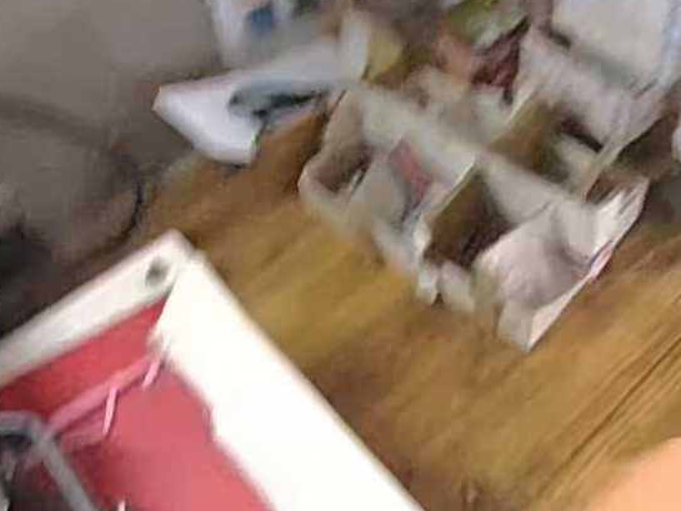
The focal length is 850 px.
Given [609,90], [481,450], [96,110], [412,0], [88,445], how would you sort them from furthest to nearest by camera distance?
1. [412,0]
2. [96,110]
3. [609,90]
4. [481,450]
5. [88,445]

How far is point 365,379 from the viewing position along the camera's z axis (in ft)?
2.685

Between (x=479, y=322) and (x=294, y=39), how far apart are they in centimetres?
43.0

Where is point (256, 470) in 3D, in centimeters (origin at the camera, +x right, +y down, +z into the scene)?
(-5.3, 13.9, 58.3)

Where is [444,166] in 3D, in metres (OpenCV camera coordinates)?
(0.108, -0.092, 0.868)

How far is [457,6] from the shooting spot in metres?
1.013

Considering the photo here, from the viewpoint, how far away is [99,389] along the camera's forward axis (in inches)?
24.96

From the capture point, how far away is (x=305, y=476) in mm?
574

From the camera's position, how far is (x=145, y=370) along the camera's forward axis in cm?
64.3

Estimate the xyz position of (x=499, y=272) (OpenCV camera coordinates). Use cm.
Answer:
(14.9, 1.6, 79.2)

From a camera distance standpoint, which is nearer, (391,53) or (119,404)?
(119,404)

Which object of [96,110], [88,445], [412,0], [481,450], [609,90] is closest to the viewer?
[88,445]

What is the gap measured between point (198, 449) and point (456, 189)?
358mm

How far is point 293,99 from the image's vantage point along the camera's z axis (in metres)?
0.939

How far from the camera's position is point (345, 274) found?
2.920 ft

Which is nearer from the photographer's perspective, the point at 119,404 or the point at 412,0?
the point at 119,404

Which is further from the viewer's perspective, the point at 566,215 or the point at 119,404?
the point at 566,215

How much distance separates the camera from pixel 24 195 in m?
0.928

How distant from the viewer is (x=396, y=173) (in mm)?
926

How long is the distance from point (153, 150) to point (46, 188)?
0.402 ft

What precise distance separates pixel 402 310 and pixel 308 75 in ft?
1.200

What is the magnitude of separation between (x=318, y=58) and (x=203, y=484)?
625 mm

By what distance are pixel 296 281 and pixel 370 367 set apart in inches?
5.32
